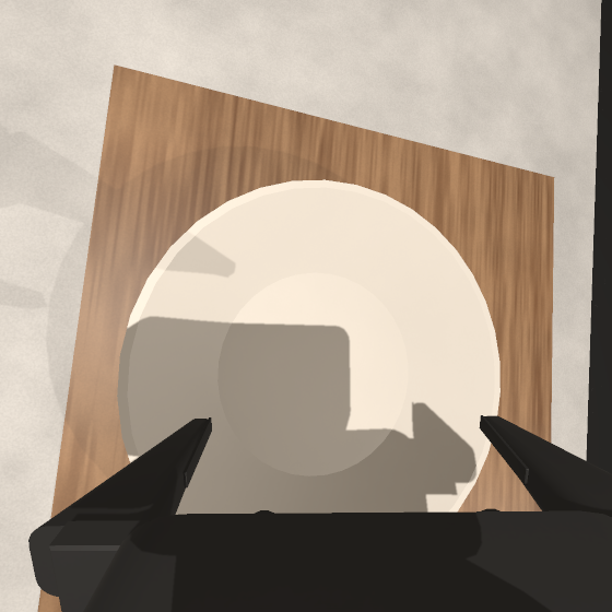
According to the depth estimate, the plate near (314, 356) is 17.0 centimeters from the camera.
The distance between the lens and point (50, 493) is 14.2 centimeters.
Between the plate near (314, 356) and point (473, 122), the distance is 15.0 centimeters.
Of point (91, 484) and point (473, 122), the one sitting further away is point (473, 122).
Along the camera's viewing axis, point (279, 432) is 16.3 centimeters out.
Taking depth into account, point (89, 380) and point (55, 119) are 9.9 centimeters apart.
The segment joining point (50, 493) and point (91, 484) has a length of 1.3 centimeters.
